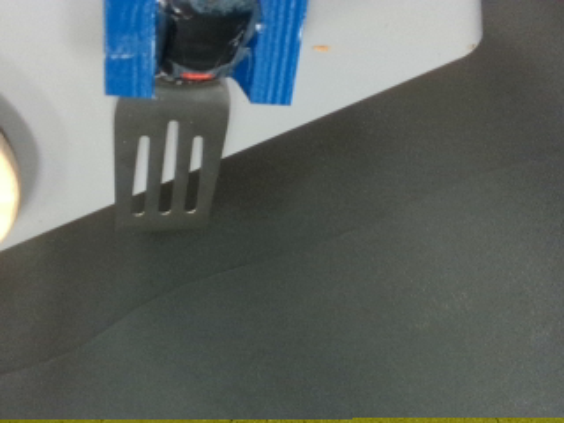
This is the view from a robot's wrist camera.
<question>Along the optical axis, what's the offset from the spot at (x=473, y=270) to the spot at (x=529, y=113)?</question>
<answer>2.5 inches</answer>
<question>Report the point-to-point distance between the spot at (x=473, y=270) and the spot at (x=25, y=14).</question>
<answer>10.6 inches</answer>
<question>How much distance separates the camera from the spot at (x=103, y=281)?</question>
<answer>16.4 inches</answer>
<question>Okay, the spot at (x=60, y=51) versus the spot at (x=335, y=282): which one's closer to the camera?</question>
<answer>the spot at (x=60, y=51)</answer>
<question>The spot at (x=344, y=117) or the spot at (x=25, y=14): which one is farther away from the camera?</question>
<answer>the spot at (x=344, y=117)</answer>
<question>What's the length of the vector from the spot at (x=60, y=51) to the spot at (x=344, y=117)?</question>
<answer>11.5 inches</answer>
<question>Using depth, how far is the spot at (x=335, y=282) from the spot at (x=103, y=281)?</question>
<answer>7.3 inches</answer>
